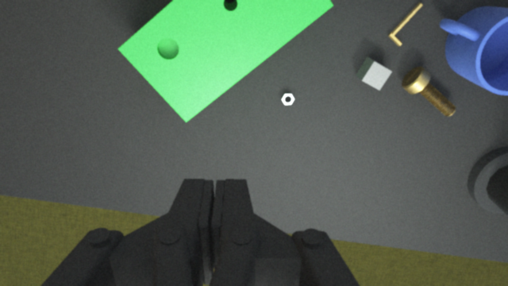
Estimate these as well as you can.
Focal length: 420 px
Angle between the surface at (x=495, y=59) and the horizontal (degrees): 1°
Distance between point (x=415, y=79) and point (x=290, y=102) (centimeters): 14 centimeters
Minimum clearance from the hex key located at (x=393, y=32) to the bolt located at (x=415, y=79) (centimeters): 3 centimeters
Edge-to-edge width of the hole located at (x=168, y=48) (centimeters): 2 centimeters
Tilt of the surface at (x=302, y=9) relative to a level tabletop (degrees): 0°
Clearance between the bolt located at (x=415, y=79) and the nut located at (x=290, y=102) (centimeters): 13 centimeters
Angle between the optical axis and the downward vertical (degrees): 24°
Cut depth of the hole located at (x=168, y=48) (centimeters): 1 centimeter
